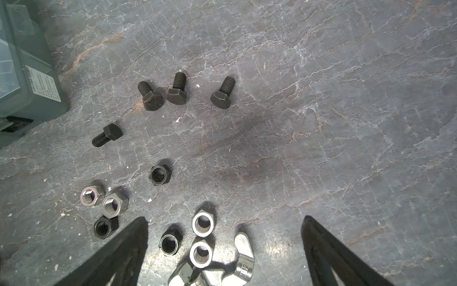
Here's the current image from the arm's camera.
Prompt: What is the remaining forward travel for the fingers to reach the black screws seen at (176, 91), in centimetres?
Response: 12.2 centimetres.

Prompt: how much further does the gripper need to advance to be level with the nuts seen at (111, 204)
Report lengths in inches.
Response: 2.9 inches.

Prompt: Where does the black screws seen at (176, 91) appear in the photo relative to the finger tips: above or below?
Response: Above.

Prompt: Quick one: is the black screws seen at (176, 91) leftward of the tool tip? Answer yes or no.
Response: Yes.

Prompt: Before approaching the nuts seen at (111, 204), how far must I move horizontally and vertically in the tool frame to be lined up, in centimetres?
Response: 13.0 centimetres to the left and 6.2 centimetres down.

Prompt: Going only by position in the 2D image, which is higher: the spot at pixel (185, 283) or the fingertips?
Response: The fingertips.

